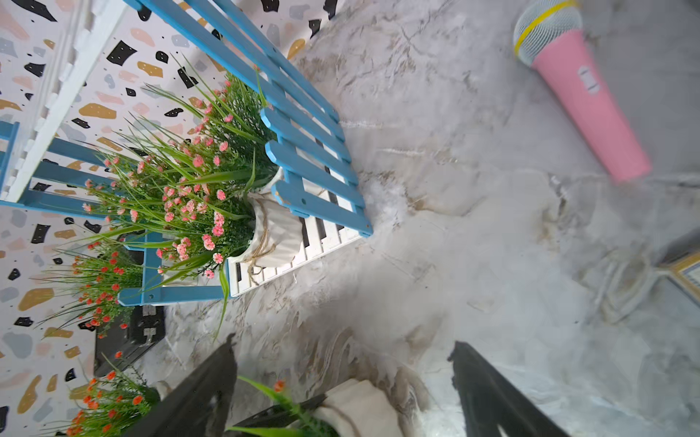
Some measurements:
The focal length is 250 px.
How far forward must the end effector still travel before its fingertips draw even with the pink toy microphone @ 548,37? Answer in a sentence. Counting only the direction the gripper points, the pink toy microphone @ 548,37 is ahead of the jaw tips by 20.7 centimeters.
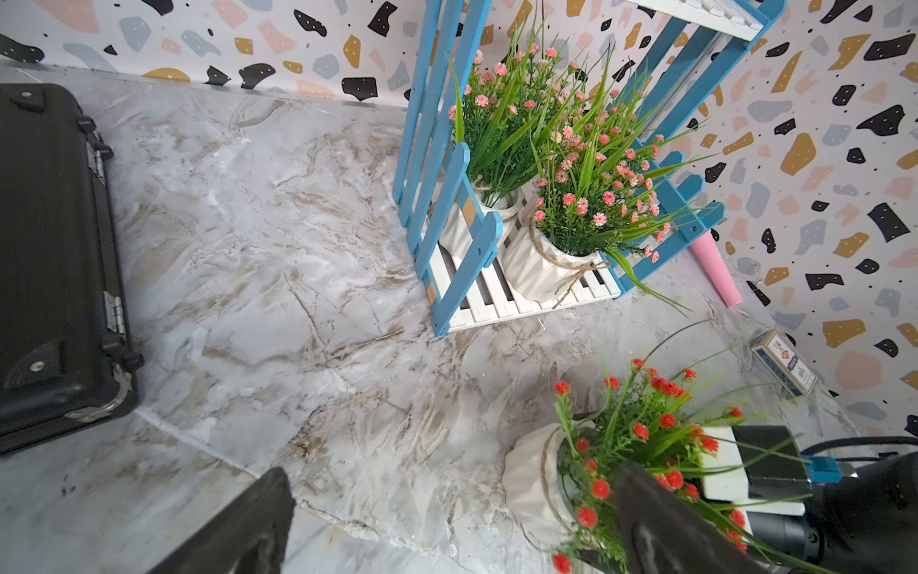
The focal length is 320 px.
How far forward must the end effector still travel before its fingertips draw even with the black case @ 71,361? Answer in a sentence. Counting only the direction the gripper points, the black case @ 71,361 is ahead of the jaw tips by 10.4 centimeters.
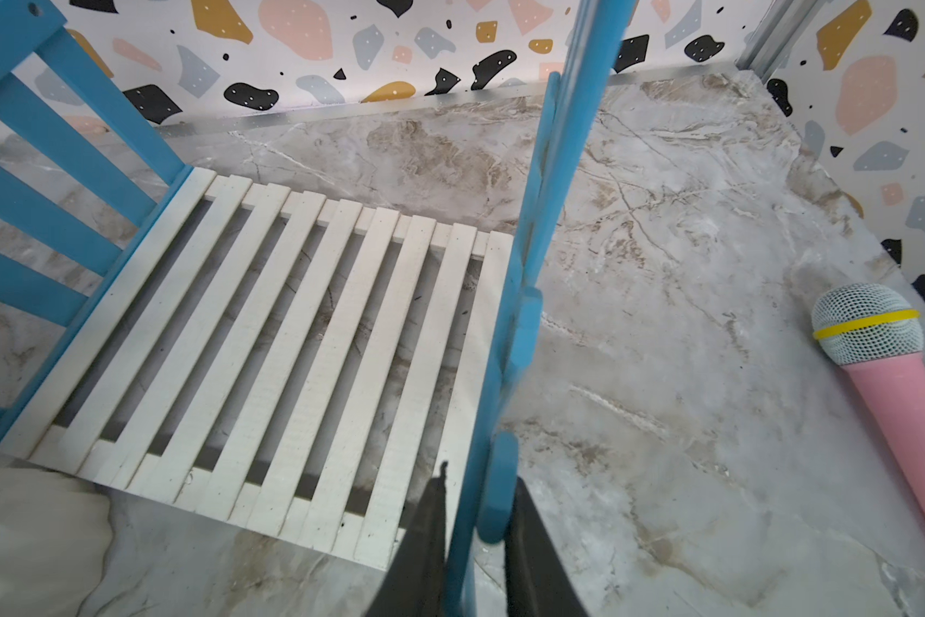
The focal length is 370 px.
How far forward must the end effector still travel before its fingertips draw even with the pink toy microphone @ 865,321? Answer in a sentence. Counting only the direction the gripper points, the pink toy microphone @ 865,321 is ahead of the jaw tips by 13.8 centimeters.
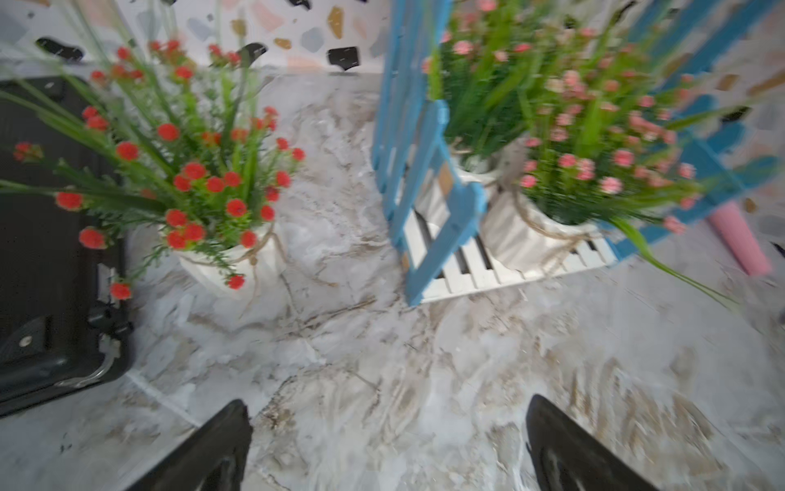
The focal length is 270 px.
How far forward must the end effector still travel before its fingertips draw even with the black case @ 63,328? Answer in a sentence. Counting only the direction the gripper points, the black case @ 63,328 is ahead of the jaw tips by 8.4 centimeters.
